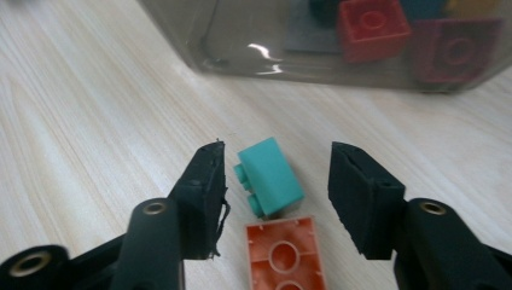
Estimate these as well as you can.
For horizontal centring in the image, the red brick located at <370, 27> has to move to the left.
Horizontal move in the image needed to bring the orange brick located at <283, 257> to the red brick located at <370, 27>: right.
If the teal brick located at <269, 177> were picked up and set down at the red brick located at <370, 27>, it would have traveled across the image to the right.
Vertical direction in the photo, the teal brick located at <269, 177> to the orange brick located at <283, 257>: down.
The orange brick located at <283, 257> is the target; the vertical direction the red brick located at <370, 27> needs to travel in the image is down.
